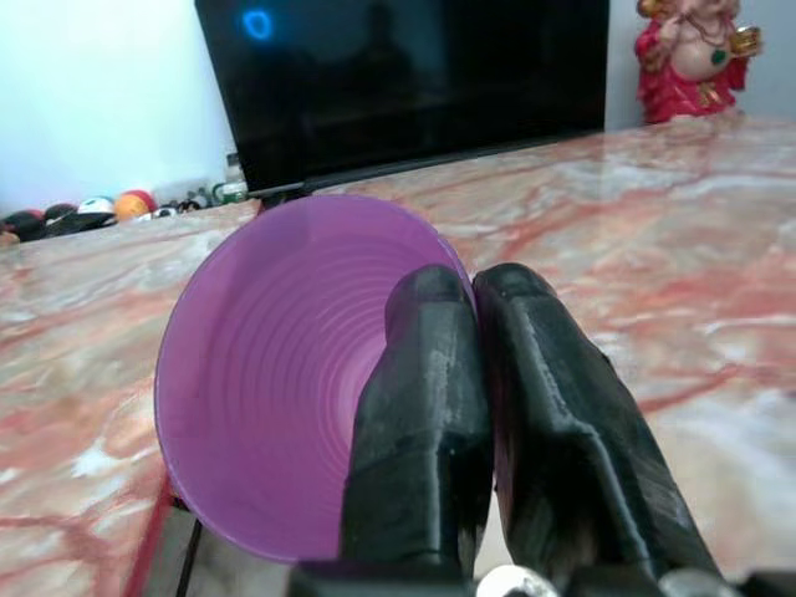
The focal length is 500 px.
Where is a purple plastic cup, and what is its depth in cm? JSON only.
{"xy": [271, 348], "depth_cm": 13.5}
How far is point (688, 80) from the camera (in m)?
1.086
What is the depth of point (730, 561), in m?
0.219
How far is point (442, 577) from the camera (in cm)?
5.6
